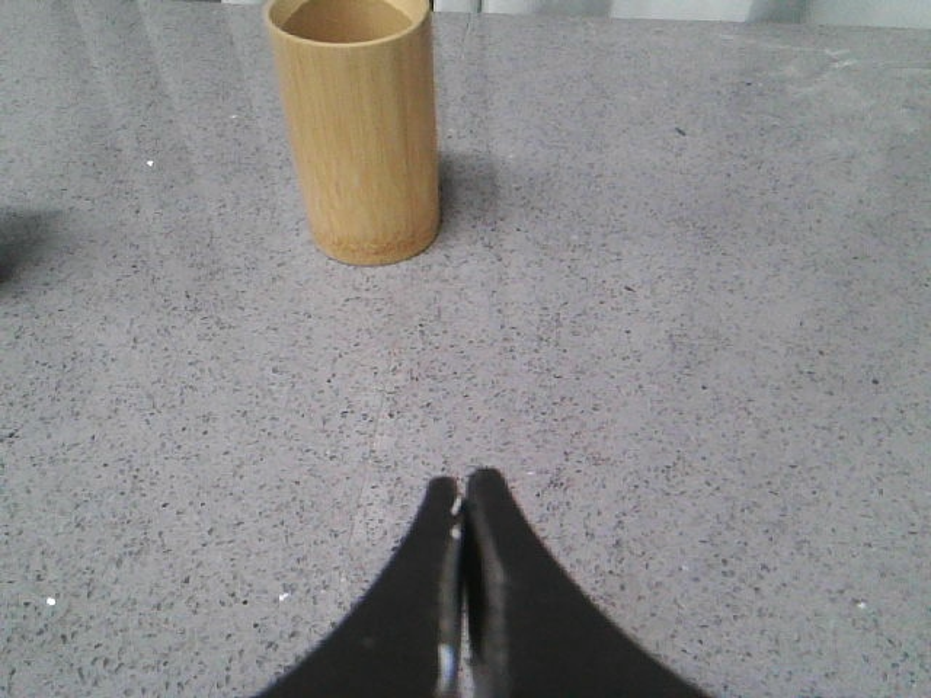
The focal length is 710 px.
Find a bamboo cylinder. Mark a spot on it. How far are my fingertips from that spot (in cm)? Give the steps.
Where the fingertips would meet: at (479, 528), depth ≈ 11.7 cm
Bamboo cylinder: at (354, 58), depth ≈ 32.1 cm
Forward = object depth − fingertip depth = 32.1 − 11.7 = 20.4 cm
Right of the fingertips ≈ -5.0 cm
Down from the fingertips ≈ -15.4 cm
Straight-line distance = √(forward² + right² + down²) = √(20.4² + (-5.0)² + (-15.4)²) = 26.0 cm
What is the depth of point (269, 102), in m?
0.538
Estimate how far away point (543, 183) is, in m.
0.467
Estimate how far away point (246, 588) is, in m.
0.279
